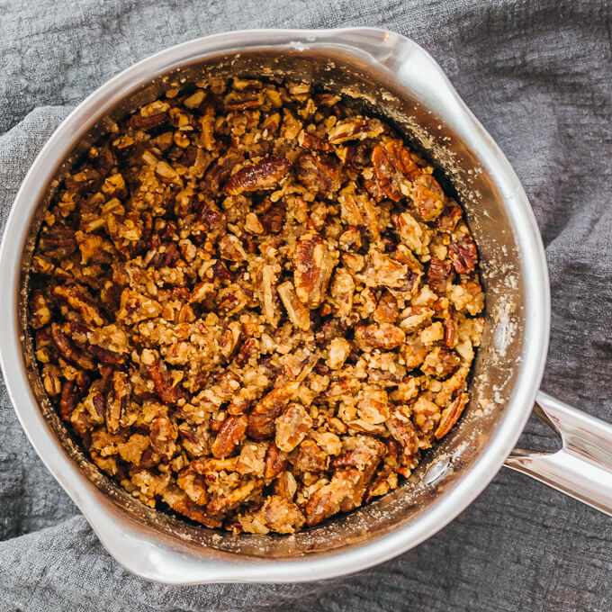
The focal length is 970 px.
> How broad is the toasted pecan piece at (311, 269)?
Approximately 0.013 metres.
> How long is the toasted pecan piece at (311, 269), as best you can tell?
Approximately 0.026 metres.
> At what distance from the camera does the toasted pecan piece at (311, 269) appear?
Approximately 0.330 metres.
